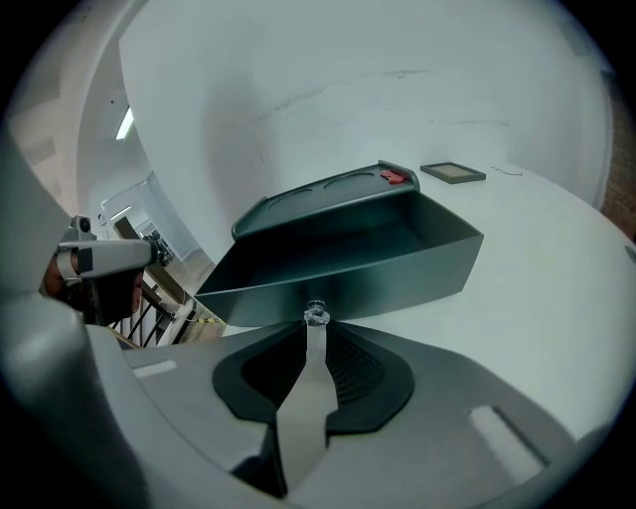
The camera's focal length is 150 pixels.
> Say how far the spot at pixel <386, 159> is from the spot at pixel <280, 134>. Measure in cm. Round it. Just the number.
32
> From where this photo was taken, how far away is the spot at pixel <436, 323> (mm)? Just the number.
112
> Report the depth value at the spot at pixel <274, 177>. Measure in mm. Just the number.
451
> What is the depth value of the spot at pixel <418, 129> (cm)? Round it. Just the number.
31
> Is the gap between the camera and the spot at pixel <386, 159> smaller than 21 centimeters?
no
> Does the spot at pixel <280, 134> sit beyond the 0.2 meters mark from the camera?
yes
